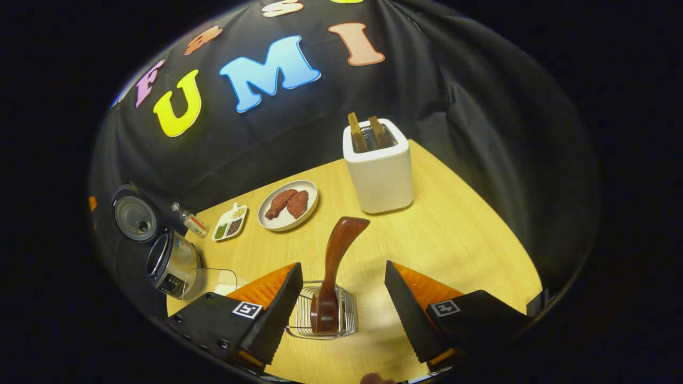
1. What is the distance between the camera and the white toaster at (379, 170)? (Unit: mm) Leave out the unit.
296
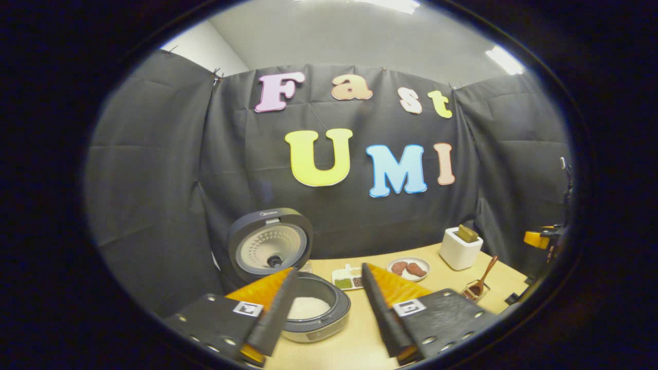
2. What is the distance between the camera and the rice cooker at (314, 310)? (Unit: mm) Leave out the unit.
401
